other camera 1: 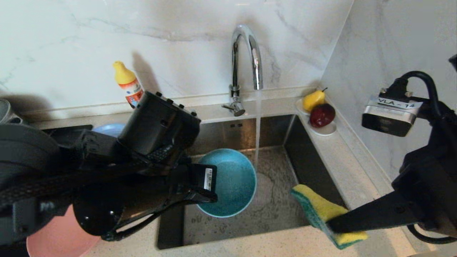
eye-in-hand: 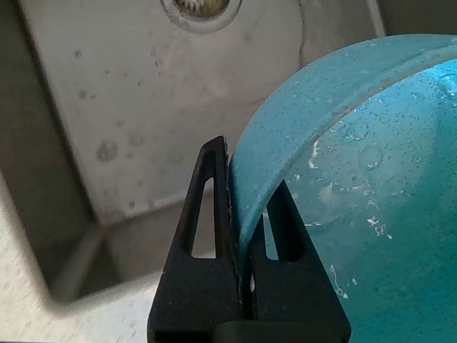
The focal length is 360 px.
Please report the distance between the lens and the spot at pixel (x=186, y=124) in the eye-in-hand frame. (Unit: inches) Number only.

20.1

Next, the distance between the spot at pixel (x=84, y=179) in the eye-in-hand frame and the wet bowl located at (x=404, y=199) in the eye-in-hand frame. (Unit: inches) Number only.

16.5

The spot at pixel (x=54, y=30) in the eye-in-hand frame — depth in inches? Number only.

18.3

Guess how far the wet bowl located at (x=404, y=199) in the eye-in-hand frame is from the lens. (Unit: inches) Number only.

6.9

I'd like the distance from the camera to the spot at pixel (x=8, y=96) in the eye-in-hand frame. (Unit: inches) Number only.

13.3

